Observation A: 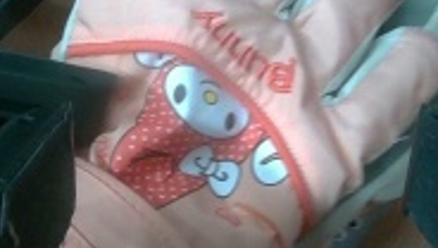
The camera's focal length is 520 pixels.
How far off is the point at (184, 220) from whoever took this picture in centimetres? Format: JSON {"value_cm": 12.5}
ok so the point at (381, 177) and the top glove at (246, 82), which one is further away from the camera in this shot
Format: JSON {"value": "point at (381, 177)"}
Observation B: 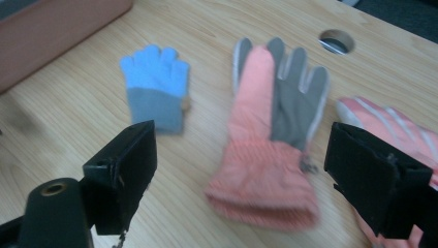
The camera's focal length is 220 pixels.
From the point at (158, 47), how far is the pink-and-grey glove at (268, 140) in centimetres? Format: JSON {"value_cm": 20.1}
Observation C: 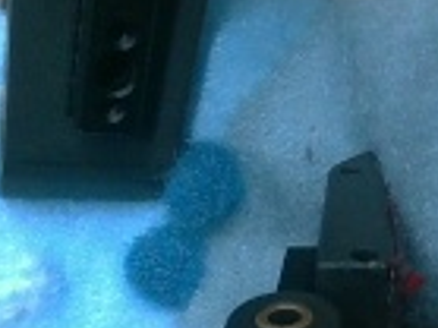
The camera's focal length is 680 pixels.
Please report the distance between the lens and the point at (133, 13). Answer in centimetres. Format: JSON {"value_cm": 11.8}
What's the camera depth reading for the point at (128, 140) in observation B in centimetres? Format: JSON {"value_cm": 7.5}
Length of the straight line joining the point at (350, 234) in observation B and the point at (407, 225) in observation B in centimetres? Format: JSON {"value_cm": 16.8}
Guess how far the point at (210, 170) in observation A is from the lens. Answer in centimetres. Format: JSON {"value_cm": 13.1}
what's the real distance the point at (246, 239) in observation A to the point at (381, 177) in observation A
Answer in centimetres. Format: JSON {"value_cm": 5.1}
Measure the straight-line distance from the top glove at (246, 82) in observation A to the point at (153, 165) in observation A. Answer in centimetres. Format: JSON {"value_cm": 3.2}
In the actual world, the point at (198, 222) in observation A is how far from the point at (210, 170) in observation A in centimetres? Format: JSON {"value_cm": 1.4}
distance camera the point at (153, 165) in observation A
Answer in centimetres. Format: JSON {"value_cm": 12.9}
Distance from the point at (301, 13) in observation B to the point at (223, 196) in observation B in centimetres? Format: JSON {"value_cm": 30.7}
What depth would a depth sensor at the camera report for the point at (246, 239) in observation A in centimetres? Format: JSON {"value_cm": 12.8}
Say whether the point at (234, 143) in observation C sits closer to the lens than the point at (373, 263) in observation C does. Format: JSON {"value": false}
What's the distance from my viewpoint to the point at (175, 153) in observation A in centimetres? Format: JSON {"value_cm": 13.0}
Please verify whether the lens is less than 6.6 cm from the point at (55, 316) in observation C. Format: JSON {"value": false}
